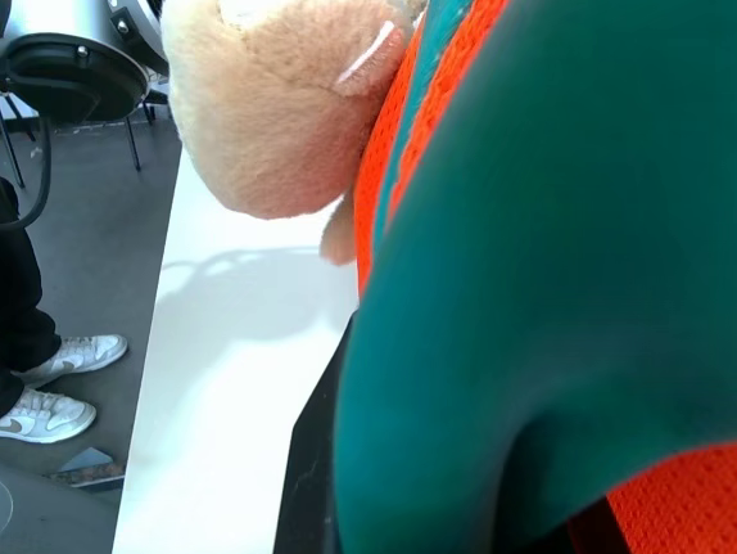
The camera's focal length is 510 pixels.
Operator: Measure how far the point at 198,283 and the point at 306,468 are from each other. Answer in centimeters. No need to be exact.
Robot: The segment joining the point at 198,283 and the point at 306,468 has a length of 33 cm.
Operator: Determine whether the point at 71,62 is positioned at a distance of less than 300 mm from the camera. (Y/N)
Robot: Y
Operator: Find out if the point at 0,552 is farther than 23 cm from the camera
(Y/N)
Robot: Y
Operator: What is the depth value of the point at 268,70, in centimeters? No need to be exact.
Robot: Relative to the camera, the point at 268,70 sits at a depth of 9 cm.
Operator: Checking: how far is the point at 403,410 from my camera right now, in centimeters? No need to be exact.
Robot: The point at 403,410 sits 5 cm from the camera.
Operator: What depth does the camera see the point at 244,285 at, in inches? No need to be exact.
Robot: The point at 244,285 appears at a camera distance of 14 in.
